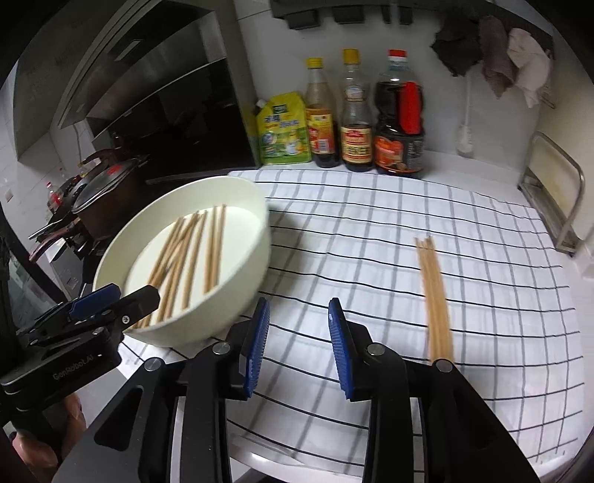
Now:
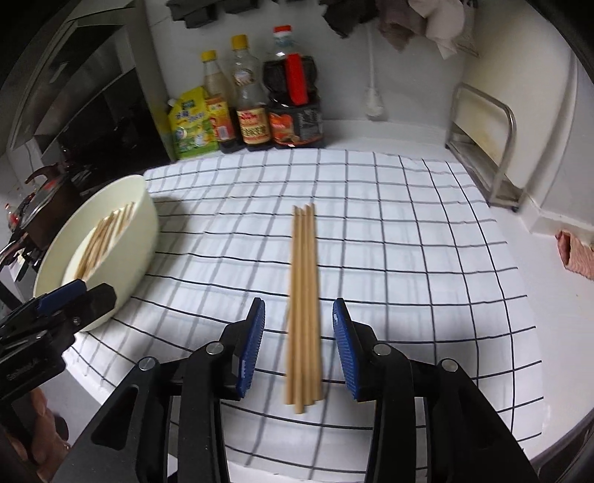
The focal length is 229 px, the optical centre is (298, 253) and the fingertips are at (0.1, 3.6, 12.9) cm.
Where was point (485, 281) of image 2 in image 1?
[555, 319]
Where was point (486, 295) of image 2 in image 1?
[555, 330]
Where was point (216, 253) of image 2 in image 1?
[347, 277]
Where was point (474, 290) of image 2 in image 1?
[548, 326]
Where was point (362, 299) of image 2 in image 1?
[479, 331]
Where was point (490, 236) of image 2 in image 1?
[558, 280]
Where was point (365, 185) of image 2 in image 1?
[468, 224]
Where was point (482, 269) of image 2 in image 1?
[552, 309]
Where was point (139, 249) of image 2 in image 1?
[259, 263]
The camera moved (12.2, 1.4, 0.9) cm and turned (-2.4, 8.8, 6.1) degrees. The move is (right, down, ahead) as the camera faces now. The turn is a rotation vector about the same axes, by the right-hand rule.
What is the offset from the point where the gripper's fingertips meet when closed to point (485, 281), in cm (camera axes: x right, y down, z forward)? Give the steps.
Match in image 1: (555, 319)
Lens distortion: too large to triangulate
Estimated depth ≈ 19.1 cm
Right of the camera ≈ 21.0 cm
Down from the camera ≈ 3.1 cm
From the fingertips = (right, down, depth) - fingertips = (21.0, 3.1, 19.1) - (0.1, 3.6, 12.9) = (20.9, -0.5, 6.2) cm
Between the fingers? no
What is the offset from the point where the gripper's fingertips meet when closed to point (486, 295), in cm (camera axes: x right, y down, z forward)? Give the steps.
Match in image 1: (555, 330)
Lens distortion: too large to triangulate
Estimated depth ≈ 18.1 cm
Right of the camera ≈ 20.2 cm
Down from the camera ≈ 4.5 cm
From the fingertips = (right, down, depth) - fingertips = (20.2, 4.5, 18.1) - (0.1, 3.6, 12.9) = (20.1, 0.9, 5.2) cm
Between the fingers? no
